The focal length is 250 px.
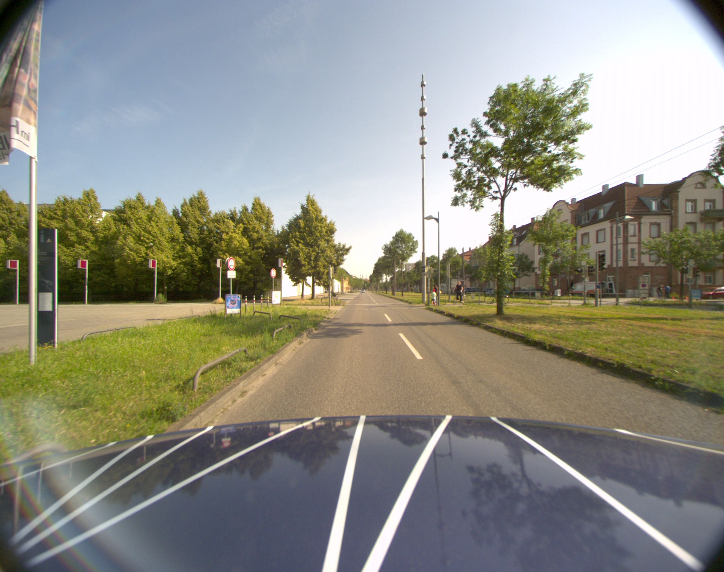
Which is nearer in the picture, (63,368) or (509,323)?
(63,368)

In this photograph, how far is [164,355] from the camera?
5.67 metres

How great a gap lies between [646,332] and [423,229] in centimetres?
1589

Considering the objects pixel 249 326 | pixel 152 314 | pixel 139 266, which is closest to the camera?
pixel 249 326

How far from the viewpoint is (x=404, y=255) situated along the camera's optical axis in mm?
34092

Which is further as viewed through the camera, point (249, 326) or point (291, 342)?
point (249, 326)

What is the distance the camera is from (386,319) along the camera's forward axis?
41.9 feet

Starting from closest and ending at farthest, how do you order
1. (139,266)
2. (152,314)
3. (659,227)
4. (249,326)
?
(249,326), (152,314), (139,266), (659,227)

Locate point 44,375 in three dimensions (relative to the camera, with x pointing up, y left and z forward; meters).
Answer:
(-1.46, 5.36, 4.27)

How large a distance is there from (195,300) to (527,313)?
96.2 feet

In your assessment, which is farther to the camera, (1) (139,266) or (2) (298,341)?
(1) (139,266)

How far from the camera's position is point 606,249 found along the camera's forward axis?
39.2 metres

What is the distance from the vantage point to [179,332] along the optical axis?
25.5 ft

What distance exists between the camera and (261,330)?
8.87 m

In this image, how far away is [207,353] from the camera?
589 cm

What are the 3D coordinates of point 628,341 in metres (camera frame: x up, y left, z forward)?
(-1.37, -6.94, 6.65)

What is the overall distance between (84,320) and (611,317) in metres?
24.7

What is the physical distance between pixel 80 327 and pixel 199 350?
848 cm

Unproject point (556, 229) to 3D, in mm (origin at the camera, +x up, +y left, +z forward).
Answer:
(5110, -16603, 21876)

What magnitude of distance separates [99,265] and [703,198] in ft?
250

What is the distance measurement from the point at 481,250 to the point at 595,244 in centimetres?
2278

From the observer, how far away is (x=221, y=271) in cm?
2227

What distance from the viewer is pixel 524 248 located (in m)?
60.7
